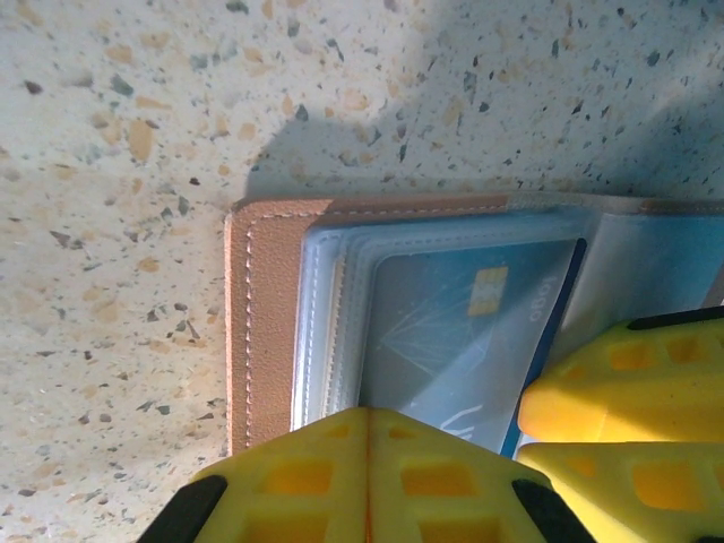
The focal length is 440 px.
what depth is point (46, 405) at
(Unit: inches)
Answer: 2.9
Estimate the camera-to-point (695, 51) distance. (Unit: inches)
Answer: 4.1
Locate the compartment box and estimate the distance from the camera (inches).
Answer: not in the image
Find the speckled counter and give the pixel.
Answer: (114, 170)
